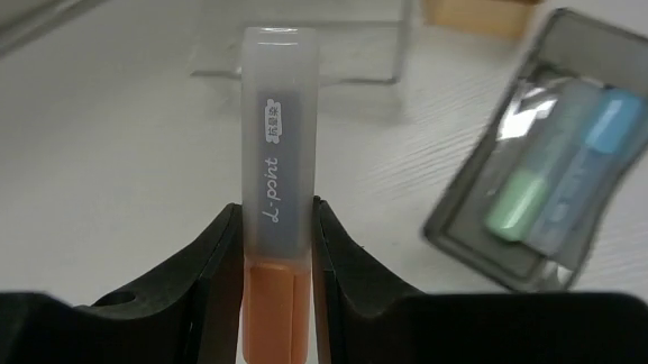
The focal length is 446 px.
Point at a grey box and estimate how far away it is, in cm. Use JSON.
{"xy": [461, 235], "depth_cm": 31.0}
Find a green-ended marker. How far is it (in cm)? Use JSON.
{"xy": [518, 201], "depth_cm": 28.2}
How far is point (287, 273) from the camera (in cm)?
14.0
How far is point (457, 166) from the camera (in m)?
0.32
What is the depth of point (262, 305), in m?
0.14
